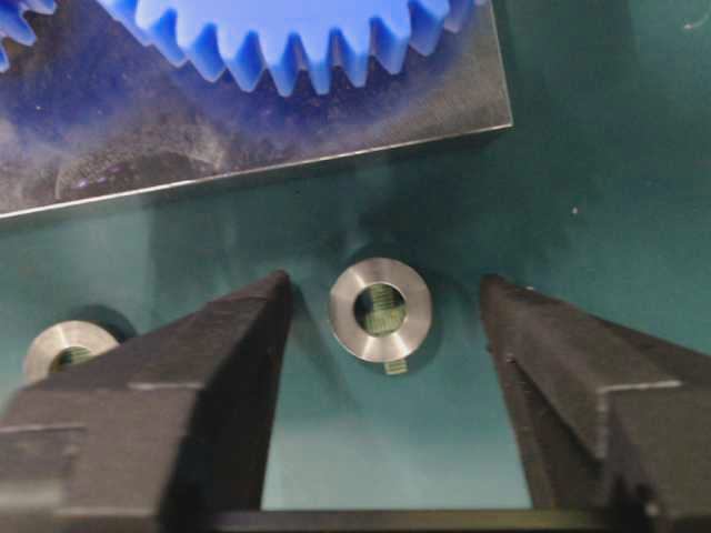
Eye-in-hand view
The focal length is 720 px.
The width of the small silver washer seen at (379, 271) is 2.4 centimetres.
